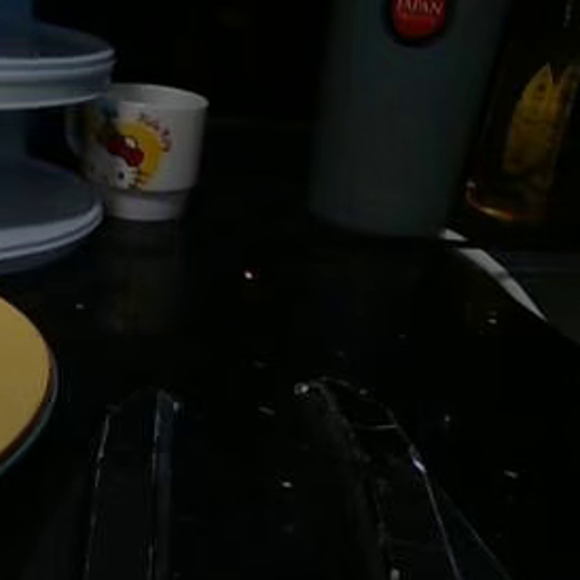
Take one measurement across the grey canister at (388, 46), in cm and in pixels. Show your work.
Actual size: about 11.1 cm
Opposite edges: (328, 36), (491, 64)
Size in the image = sqrt((491 - 328)^2 + (64 - 36)^2) = 165 px
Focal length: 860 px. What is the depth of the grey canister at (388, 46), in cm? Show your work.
Distance = focal length * actual size / size in the image = 860 * 11.1 / 165 = 57.9 cm
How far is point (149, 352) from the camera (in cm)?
41.6
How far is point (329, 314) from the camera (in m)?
0.48
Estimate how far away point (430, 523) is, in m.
0.08
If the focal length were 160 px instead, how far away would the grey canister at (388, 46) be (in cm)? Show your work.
Distance = focal length * actual size / size in the image = 160 * 11.1 / 165 = 10.8 cm
